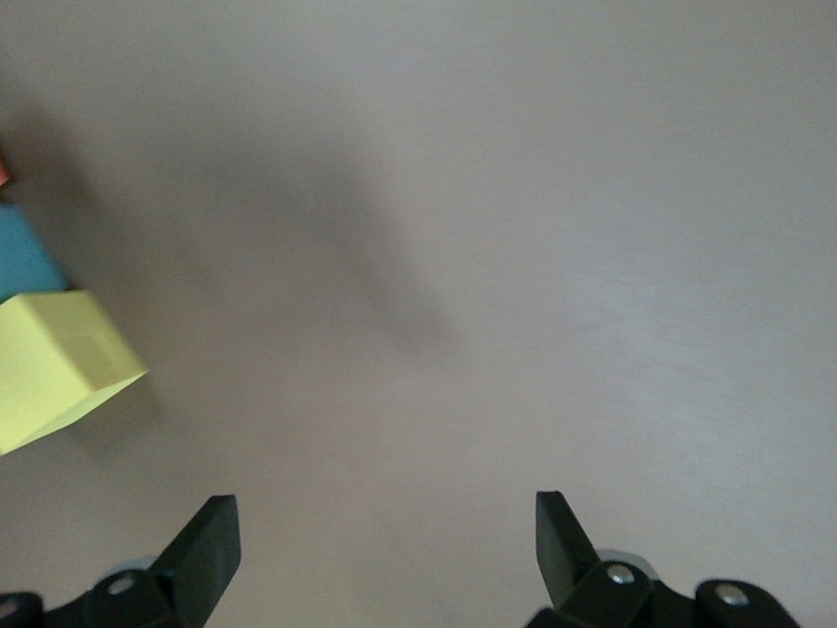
For the fingertips to be even with the light blue block at 28,267, the arm must advance 14.0 cm.
The yellow block at 66,359 lies roughly 20.8 cm from the fingertips.
To line the gripper up with the light blue block at 28,267, it should move 21.7 cm to the left and 7.3 cm up.
